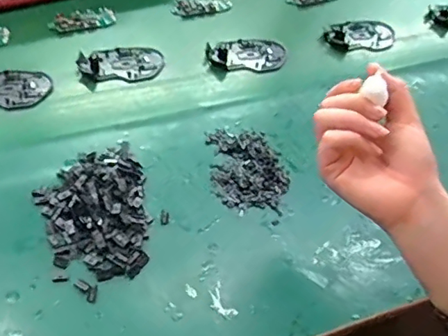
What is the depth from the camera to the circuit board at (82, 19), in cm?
78.9
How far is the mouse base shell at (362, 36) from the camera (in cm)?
81.4
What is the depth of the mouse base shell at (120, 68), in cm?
71.9
